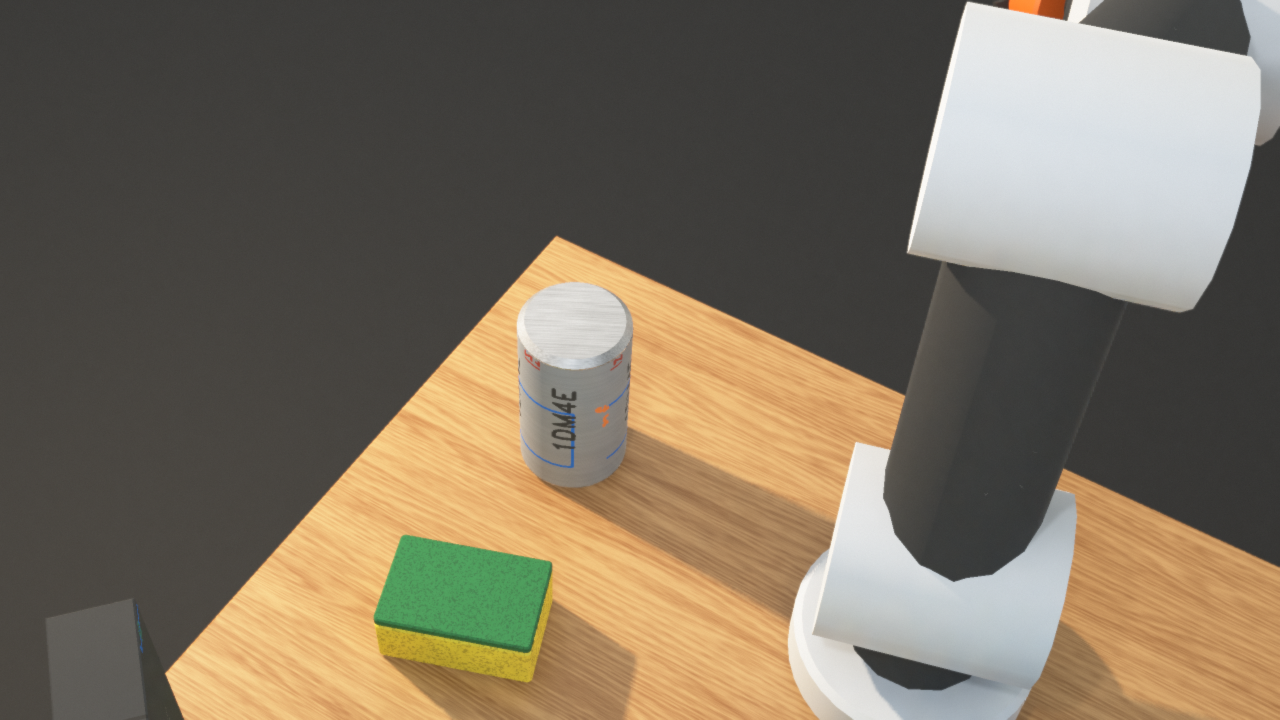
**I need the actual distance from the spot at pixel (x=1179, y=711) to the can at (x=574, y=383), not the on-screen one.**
38.7cm

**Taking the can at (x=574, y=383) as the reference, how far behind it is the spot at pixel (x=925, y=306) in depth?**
124.7cm

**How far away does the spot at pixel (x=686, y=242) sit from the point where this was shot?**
215.0cm

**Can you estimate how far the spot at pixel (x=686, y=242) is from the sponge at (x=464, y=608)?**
137.1cm

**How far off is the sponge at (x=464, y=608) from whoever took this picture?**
82.2cm

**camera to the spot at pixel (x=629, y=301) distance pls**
102.7cm

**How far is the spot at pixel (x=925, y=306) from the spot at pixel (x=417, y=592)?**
138.0cm

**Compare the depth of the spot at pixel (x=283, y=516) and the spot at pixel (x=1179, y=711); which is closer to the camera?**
the spot at pixel (x=1179, y=711)

